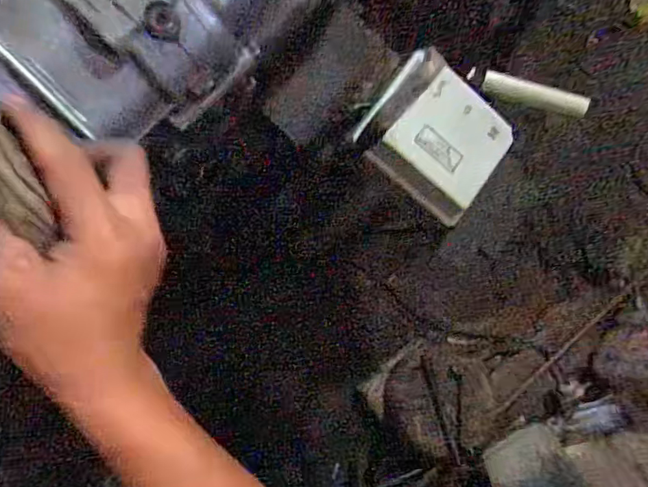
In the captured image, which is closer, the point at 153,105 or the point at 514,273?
the point at 153,105

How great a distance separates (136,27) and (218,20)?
53 mm

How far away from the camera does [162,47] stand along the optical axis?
0.960 ft

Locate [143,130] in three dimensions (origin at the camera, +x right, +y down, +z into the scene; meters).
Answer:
(-0.115, -0.072, 0.314)

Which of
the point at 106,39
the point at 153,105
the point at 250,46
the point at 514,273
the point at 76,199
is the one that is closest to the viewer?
the point at 76,199

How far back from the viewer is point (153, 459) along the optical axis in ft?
0.841

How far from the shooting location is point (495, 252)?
1.491 feet

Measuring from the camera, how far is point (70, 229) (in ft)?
0.745

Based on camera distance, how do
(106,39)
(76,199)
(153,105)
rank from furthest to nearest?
1. (153,105)
2. (106,39)
3. (76,199)

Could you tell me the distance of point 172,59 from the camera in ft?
0.985

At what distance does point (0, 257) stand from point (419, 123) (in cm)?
33.0

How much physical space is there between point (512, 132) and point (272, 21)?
22.9cm

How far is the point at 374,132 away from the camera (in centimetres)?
43.1

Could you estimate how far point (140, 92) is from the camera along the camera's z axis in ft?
0.992

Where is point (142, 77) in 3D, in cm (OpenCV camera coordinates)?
(-11.0, -10.0, 29.9)

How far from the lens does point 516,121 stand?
1.525ft

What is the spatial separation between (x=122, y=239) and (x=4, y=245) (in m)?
0.053

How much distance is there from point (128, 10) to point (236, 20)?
2.80 inches

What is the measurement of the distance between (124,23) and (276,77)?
0.625 feet

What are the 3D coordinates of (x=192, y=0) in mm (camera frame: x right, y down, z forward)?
(-78, -143, 295)

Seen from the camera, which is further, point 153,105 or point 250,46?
point 250,46

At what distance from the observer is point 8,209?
0.226 meters
